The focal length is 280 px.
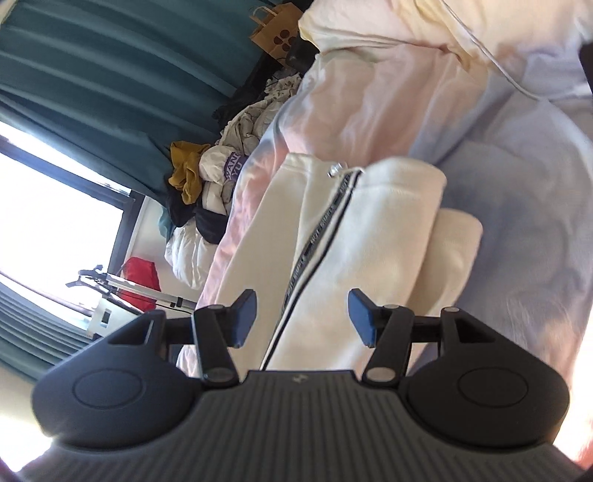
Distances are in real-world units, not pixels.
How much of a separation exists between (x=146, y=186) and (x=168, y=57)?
27.01 inches

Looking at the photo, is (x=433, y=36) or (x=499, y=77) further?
(x=433, y=36)

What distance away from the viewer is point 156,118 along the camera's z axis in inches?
46.55

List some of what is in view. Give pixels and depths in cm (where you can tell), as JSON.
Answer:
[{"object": "teal curtain", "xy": [92, 74], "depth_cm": 94.2}, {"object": "pale bed", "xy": [519, 223], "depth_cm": 14.5}, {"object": "cream garment", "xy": [355, 237]}]

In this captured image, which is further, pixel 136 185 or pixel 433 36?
pixel 136 185

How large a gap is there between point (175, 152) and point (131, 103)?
44.3cm

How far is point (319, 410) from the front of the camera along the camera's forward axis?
46 millimetres

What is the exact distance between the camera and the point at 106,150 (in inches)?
41.83

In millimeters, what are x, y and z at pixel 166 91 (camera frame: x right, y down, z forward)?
(-695, -716, 1171)

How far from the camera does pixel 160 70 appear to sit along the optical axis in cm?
112.1

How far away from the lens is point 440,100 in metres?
0.22

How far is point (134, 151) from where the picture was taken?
1138mm

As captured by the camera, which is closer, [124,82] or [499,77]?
[499,77]

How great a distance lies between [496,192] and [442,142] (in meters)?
0.06

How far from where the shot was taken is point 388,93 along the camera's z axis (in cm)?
27.4

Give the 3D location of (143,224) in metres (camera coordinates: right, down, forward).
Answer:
(-0.880, -0.038, 1.356)

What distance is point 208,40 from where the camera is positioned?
3.879 ft

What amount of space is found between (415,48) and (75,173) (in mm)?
1755
